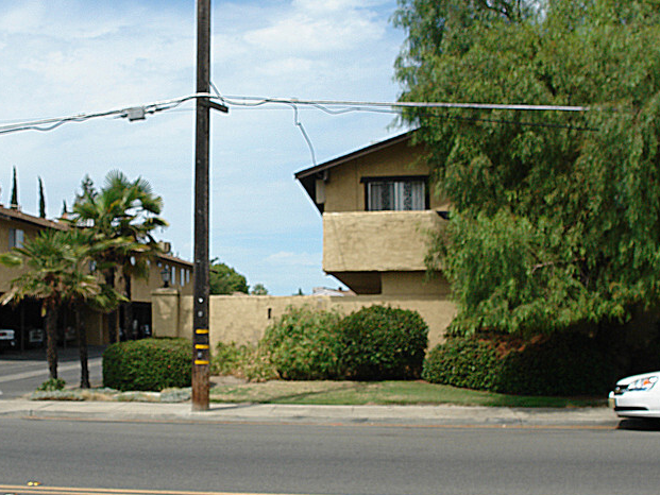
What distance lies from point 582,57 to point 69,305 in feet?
40.5

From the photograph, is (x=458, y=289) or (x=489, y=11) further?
(x=489, y=11)

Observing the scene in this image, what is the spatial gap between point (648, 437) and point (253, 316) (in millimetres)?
12600

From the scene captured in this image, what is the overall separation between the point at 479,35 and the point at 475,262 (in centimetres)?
578

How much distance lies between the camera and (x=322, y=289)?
29.8 meters

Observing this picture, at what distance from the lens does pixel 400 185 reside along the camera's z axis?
80.3 feet

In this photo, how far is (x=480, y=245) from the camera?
15617mm

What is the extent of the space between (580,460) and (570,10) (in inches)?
426

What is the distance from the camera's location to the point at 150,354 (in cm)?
1997

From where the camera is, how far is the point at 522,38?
17571 millimetres

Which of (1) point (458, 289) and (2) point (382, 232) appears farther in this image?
(2) point (382, 232)

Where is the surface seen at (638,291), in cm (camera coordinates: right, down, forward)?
(520, 76, 1555)

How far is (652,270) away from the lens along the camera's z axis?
15.5m

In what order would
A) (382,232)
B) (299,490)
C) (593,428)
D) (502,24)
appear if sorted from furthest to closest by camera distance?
(382,232) → (502,24) → (593,428) → (299,490)

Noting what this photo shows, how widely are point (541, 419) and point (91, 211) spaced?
10.7m

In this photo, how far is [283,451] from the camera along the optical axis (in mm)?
11402

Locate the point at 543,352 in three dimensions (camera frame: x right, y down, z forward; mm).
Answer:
(4350, 2165, 18543)

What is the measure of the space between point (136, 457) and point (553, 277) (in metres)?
8.51

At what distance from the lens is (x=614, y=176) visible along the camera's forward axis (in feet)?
51.0

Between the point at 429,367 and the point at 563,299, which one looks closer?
the point at 563,299

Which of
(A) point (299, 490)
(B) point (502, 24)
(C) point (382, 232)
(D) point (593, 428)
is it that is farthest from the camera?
(C) point (382, 232)

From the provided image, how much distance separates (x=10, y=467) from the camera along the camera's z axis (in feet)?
32.5

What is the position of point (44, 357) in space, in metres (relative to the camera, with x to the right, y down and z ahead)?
(-12.34, 4.77, 36.14)
